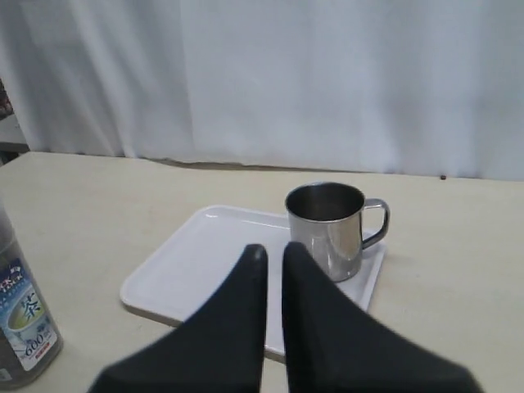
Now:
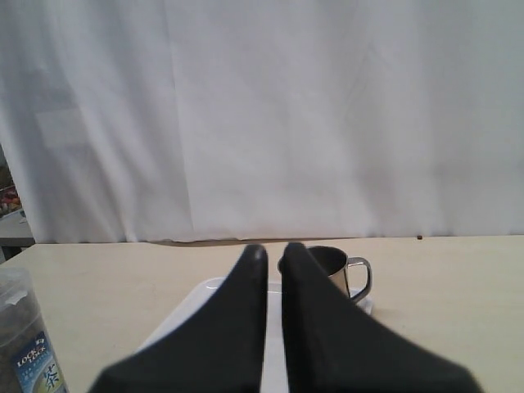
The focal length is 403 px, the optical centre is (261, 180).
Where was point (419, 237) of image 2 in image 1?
[442, 177]
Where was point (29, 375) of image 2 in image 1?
[3, 305]
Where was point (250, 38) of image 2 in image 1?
out of view
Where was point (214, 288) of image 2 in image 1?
[214, 216]
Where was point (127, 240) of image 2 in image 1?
[125, 155]
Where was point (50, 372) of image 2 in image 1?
[29, 301]
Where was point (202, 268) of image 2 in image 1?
[203, 192]
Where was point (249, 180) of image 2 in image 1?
[259, 100]
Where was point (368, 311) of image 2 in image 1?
[380, 257]
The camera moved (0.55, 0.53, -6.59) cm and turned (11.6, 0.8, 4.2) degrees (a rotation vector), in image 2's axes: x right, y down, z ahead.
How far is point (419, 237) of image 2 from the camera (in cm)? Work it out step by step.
In image 1: (442, 177)
Lens distortion: small
With the camera's turn undone = (442, 177) rotated by (-11.6, -0.8, -4.2) degrees = (440, 246)
Parallax in x = 440 − 419 = 21 px
Pixels from centre = 440 − 261 = 179 px
Depth = (focal length × move right − pixels from centre × move ahead) / parallax = (403 × 0.55 − 179 × (-6.59)) / 21 = (221.65 − (-1179.61)) / 21 = 1401.26 / 21 = 66.7 cm
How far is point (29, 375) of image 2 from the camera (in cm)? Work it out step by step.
In image 1: (3, 305)
Lens distortion: small
With the camera's turn undone = (3, 305) rotated by (-11.6, -0.8, -4.2) degrees = (-16, 425)
Parallax in y = 425 − 375 = 50 px
Pixels from centre = 425 − 180 = 245 px
Depth = (focal length × move down − pixels from centre × move ahead) / parallax = (403 × 0.53 − 245 × (-6.59)) / 50 = (213.59 − (-1614.55)) / 50 = 1828.14 / 50 = 36.6 cm
